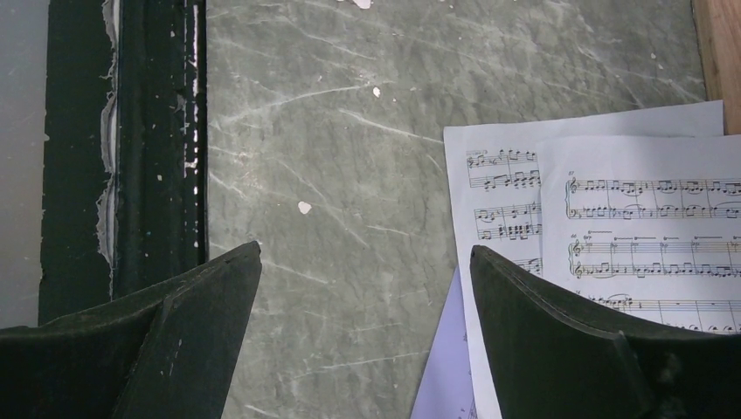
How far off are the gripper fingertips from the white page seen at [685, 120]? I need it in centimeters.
29.0 centimetres
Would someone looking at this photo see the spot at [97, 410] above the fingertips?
no
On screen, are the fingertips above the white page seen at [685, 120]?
no
